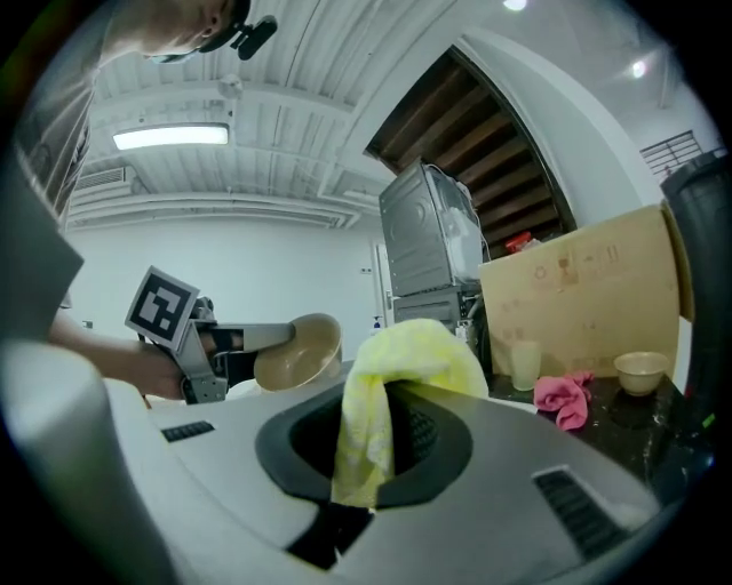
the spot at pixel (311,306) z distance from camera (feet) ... 7.5
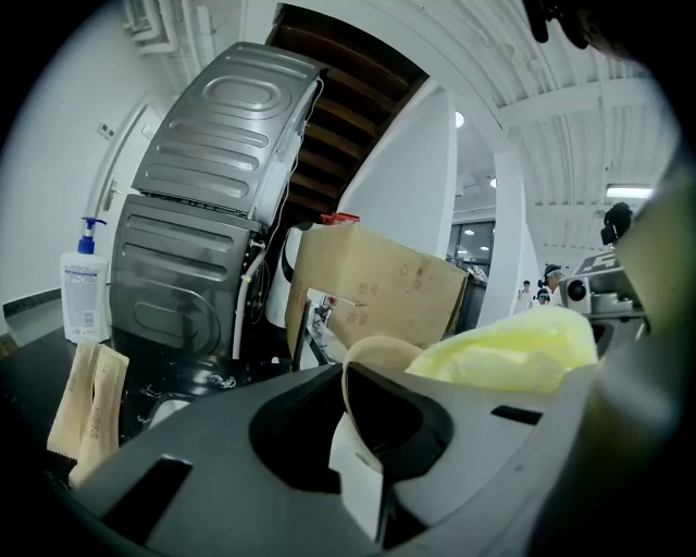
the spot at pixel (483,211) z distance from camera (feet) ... 10.4
